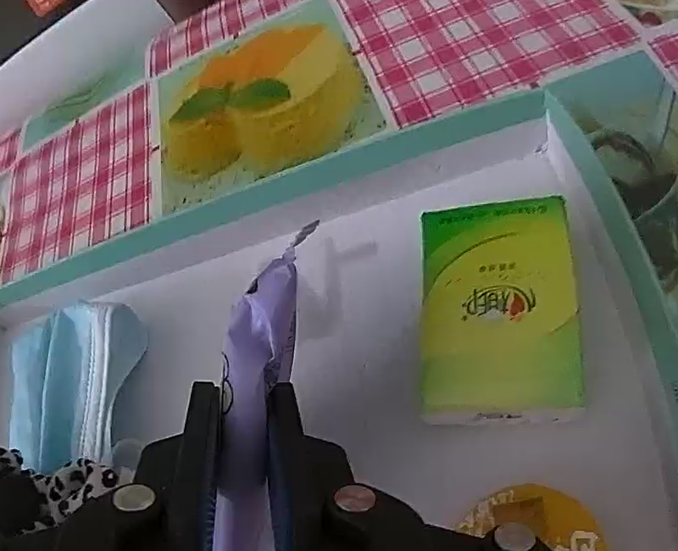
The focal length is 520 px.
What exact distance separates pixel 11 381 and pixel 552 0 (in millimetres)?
325

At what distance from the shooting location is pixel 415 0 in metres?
0.24

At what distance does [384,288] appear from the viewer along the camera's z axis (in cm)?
17.8

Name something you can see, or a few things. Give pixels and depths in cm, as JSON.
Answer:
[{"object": "green tissue pack", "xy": [502, 308], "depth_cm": 13.7}]

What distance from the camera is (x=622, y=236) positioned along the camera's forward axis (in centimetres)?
13.5

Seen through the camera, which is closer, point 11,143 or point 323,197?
point 323,197

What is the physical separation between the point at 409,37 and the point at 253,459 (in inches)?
7.93

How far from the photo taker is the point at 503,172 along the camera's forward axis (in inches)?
7.06

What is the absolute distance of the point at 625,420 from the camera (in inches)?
5.18

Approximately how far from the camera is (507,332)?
13.4 centimetres

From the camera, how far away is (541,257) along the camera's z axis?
14.0 cm

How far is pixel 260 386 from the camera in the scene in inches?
4.36

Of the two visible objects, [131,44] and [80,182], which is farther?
[131,44]

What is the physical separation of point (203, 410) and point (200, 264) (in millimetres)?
117

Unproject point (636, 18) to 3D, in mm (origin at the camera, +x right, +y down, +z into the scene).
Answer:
(142, -111, 188)

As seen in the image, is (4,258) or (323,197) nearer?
(323,197)

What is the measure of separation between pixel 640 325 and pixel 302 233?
12.5 cm

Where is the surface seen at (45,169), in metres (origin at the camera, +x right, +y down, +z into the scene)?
(-0.186, -0.068, 0.290)
